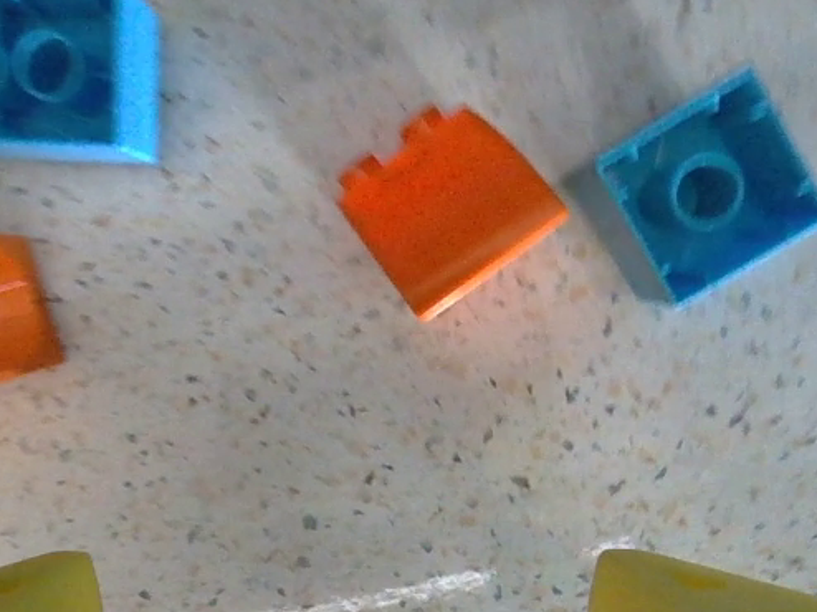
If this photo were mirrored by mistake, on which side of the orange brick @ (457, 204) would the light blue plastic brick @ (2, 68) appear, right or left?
right

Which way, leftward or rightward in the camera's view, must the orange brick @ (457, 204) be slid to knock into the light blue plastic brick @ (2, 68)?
leftward

